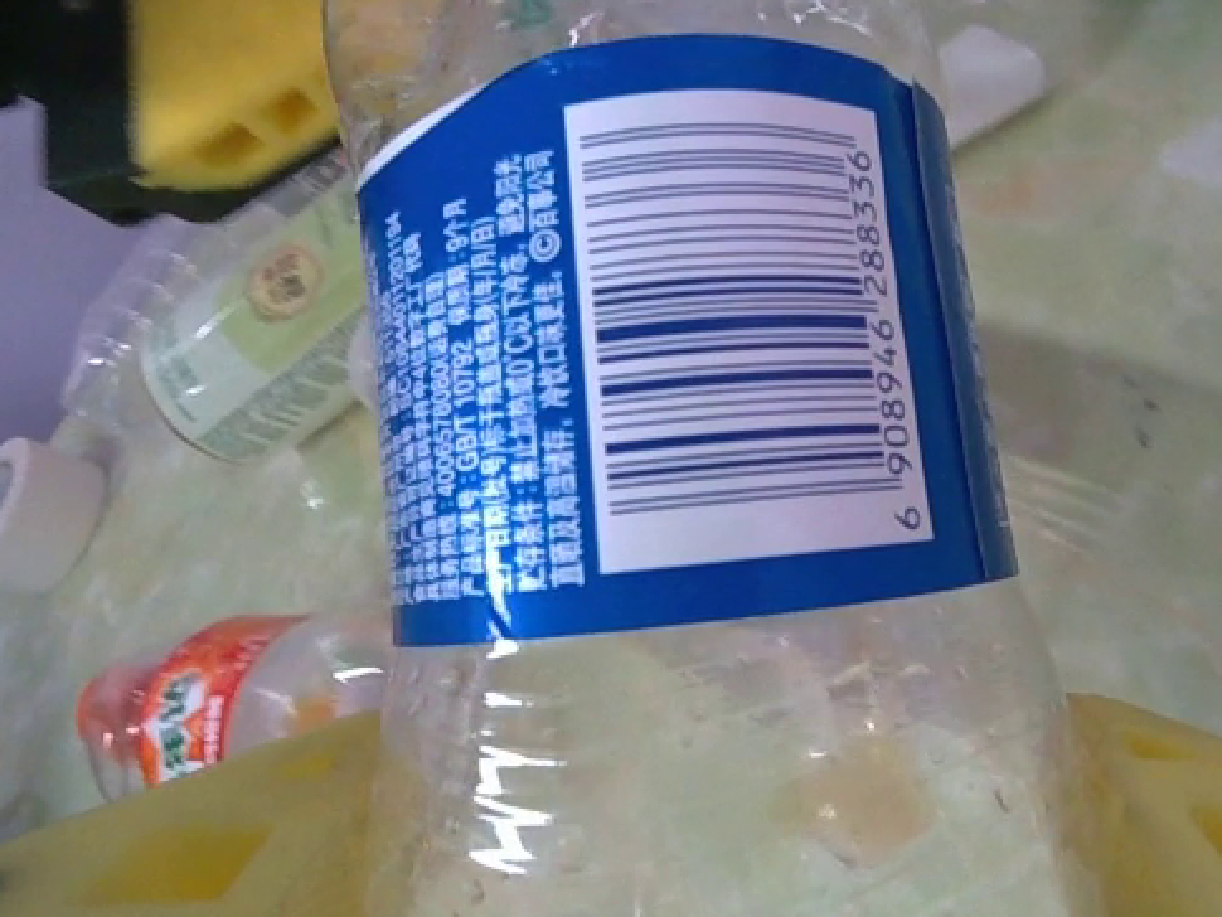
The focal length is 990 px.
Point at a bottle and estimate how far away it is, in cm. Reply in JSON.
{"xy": [729, 714], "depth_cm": 6.0}
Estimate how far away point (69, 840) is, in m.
0.061
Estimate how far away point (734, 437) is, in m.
0.063
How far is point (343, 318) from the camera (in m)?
0.313
